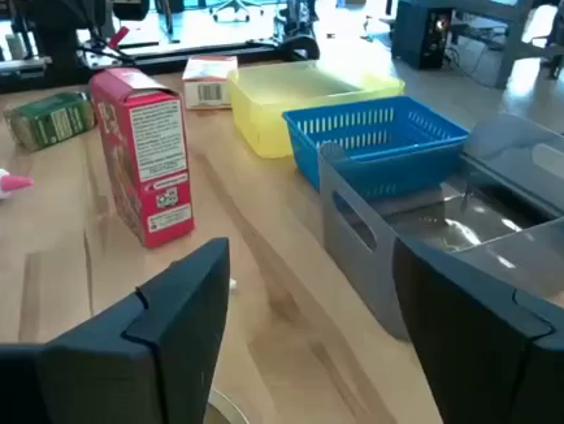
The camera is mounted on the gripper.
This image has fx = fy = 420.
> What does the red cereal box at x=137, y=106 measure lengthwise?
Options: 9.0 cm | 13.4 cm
13.4 cm
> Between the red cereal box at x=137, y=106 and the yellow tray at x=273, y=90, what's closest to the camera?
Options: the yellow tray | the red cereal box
the red cereal box
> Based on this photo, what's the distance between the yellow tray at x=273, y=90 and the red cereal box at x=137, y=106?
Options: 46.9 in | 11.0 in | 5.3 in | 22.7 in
11.0 in
